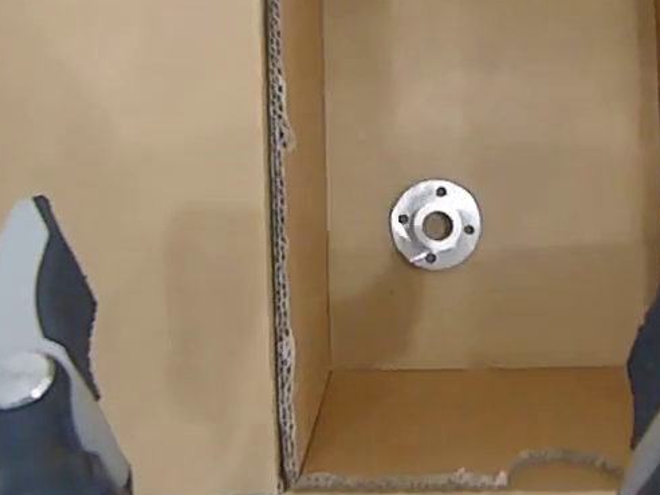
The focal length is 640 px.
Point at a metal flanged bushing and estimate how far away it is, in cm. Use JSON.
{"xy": [435, 219], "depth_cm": 40.7}
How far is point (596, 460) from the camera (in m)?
0.273
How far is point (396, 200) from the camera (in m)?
0.410
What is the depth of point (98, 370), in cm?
24.2
